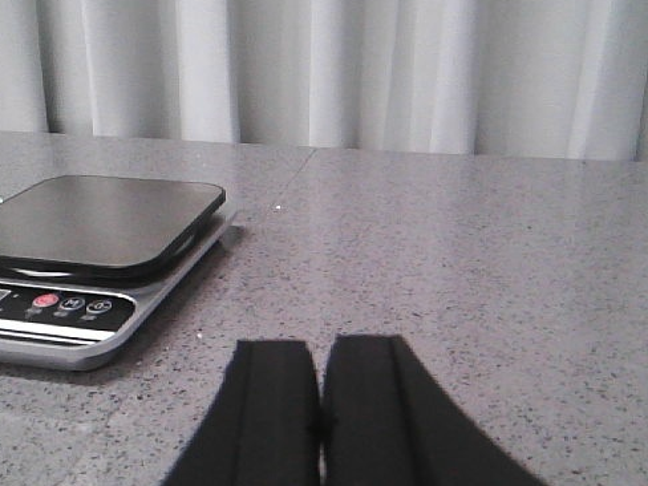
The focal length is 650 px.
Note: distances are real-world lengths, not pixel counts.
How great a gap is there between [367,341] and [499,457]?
0.111 ft

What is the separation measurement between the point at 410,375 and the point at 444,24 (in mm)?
631

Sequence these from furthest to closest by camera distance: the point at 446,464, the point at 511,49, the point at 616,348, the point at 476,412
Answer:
1. the point at 511,49
2. the point at 616,348
3. the point at 476,412
4. the point at 446,464

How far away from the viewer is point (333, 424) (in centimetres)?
8.6

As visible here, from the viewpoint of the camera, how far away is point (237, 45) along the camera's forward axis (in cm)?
72.1

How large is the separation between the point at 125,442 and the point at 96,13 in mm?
582

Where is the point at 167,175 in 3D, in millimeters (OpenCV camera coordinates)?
(-151, -65, 627)

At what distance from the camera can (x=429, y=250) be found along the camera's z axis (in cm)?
46.3

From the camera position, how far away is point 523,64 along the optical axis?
68.5 cm

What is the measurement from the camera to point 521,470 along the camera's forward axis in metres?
0.073

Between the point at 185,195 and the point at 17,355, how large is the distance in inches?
6.79

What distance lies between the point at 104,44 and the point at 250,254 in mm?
414

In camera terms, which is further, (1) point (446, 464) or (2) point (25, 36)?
(2) point (25, 36)

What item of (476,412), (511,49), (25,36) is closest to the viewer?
(476,412)

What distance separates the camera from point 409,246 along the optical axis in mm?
471

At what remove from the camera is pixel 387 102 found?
2.384 ft

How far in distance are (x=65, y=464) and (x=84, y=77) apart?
2.017 ft

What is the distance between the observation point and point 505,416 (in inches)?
11.55

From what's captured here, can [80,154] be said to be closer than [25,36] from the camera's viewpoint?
Yes

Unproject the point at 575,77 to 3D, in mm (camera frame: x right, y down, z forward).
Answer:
(258, -170, 675)

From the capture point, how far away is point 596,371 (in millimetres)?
327

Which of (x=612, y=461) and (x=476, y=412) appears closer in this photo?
(x=612, y=461)

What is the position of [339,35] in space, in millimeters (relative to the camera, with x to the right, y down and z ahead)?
(16, -224, 695)
